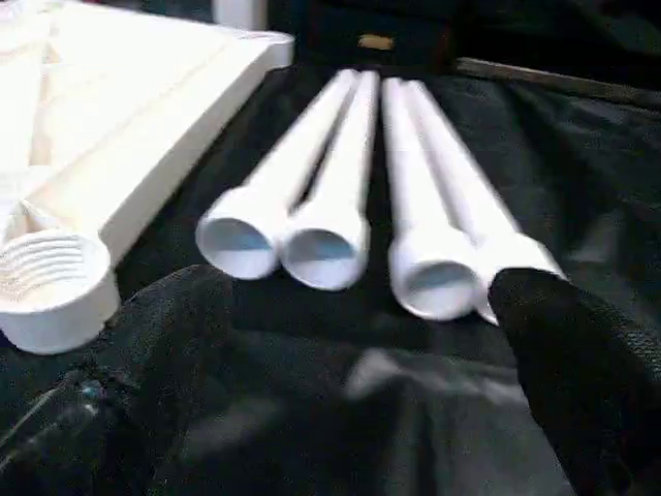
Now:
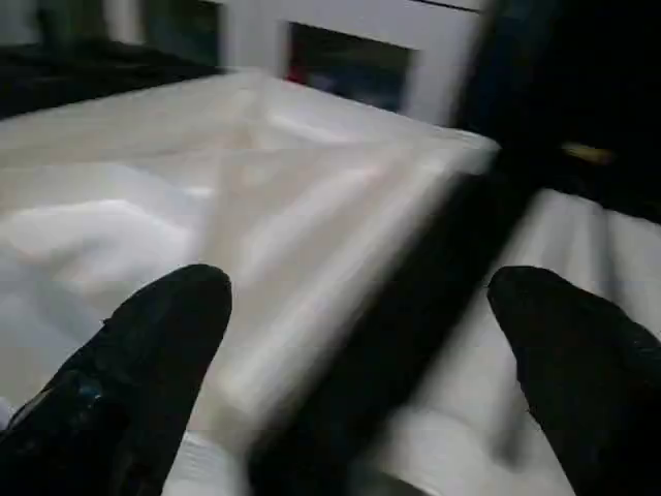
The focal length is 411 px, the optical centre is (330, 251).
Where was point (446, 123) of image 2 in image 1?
[258, 30]
